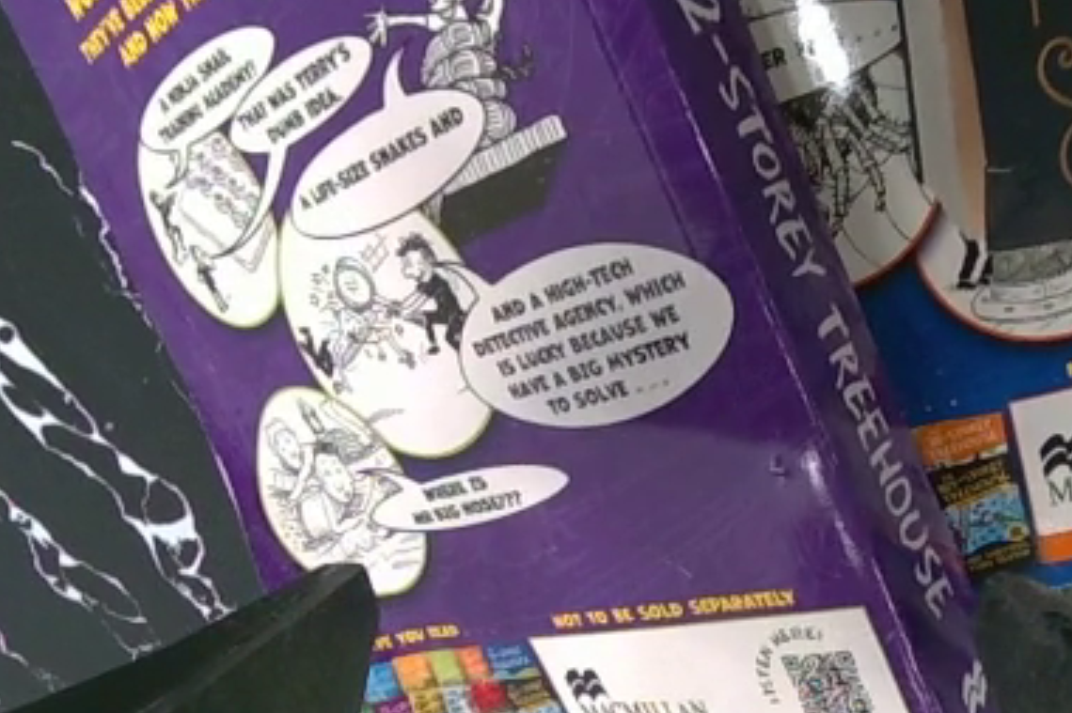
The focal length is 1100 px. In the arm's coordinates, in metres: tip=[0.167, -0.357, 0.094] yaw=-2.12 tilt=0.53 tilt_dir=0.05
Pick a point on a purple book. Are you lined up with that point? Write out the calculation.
Purple book: at (393, 52)
Where the gripper would land: (698, 571)
Offset right in the image: about -0.045 m
Offset up in the image: about 0.068 m
Image right, in the arm's axes = (cos(yaw), sin(yaw)) = (cos(-2.12), sin(-2.12)) = (-0.522, -0.853)
Image up, in the arm's axes = (-sin(yaw), cos(yaw)) = (0.853, -0.522)
Move = offset right * image right + offset up * image up = -0.045 * (-0.522, -0.853) + 0.068 * (0.853, -0.522) = (0.081, 0.003) m
Target = tip + move = (0.167, -0.357) + (0.081, 0.003) = (0.248, -0.354) m
Distance to move = sqrt(0.081^2 + 0.003^2) = 0.081 m
Lined up (within 0.02 m)? 0.081 >= 0.02, so no
